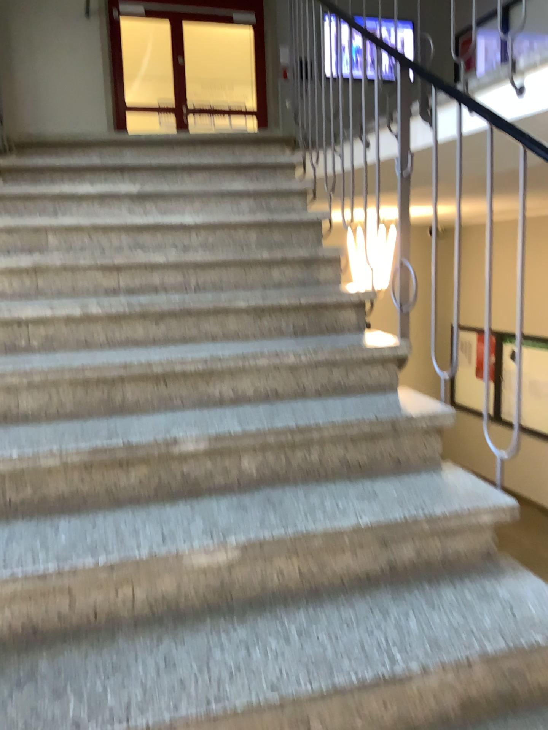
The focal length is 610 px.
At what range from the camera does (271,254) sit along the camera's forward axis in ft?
8.29

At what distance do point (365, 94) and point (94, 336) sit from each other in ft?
6.39

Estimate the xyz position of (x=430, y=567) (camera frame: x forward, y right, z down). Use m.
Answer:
(1.52, 0.39, 0.52)

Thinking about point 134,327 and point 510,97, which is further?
point 510,97

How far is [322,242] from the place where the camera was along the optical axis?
2607 mm

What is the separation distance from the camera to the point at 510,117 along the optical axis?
244 centimetres

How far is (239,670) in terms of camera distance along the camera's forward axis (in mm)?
1169

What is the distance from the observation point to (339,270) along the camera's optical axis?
2.42 meters

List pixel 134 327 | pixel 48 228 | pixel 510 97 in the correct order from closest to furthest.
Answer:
pixel 134 327, pixel 510 97, pixel 48 228

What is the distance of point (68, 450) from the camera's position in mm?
1612

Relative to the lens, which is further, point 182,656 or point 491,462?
point 491,462

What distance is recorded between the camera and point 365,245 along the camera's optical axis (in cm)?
233

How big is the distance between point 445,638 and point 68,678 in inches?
29.3

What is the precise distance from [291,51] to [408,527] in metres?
3.08

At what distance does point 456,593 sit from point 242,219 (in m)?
1.92

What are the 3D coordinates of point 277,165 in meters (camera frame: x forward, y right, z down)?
(3.28, 0.02, -1.03)

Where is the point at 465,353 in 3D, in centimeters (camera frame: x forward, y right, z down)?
(176, 55, -1)

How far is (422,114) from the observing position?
287 cm

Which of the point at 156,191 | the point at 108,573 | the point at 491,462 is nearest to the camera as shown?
the point at 108,573

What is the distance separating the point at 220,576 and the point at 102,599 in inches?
10.4

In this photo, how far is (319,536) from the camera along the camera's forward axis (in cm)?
146

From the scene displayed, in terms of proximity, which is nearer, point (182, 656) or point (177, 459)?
point (182, 656)

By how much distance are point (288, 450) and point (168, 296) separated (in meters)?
0.79
